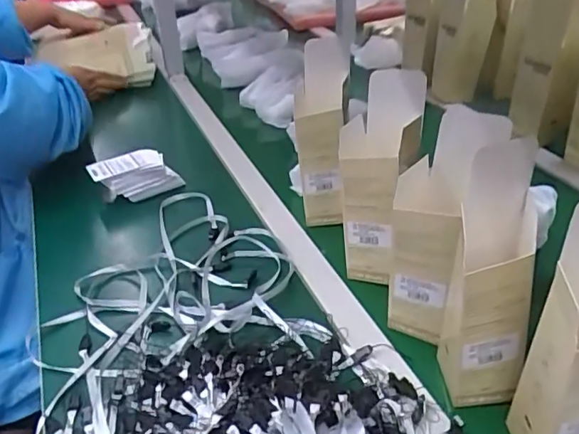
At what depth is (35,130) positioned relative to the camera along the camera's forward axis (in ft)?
2.75

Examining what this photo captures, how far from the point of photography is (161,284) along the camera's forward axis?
0.67 metres

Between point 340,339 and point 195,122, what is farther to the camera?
point 195,122

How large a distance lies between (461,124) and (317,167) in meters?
0.25

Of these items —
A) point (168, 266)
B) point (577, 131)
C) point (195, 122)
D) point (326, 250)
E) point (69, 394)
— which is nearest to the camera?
point (69, 394)

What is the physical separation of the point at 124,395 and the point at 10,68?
1.884 feet

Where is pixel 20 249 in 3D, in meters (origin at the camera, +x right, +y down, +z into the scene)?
(-0.428, 0.051, 0.855)

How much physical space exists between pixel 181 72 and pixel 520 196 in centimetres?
107.5

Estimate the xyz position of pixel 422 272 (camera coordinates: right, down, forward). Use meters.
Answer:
(0.128, 0.053, 0.519)

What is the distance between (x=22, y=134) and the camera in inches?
32.44

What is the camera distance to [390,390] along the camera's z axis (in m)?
0.51

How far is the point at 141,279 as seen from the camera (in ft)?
2.21

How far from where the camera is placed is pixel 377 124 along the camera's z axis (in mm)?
568

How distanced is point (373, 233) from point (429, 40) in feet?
2.64

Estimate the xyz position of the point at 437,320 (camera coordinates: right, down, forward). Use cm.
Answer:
(14.9, 10.4, 54.3)

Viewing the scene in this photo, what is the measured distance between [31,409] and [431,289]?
62.8cm

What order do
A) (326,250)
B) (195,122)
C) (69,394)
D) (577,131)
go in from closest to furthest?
(69,394) → (326,250) → (577,131) → (195,122)

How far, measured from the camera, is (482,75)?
3.983ft

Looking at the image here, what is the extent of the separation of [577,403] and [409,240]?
18.7 cm

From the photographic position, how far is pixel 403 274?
0.53m

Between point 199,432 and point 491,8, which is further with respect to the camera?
point 491,8

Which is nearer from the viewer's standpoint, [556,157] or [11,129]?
[11,129]

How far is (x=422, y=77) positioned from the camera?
2.041ft
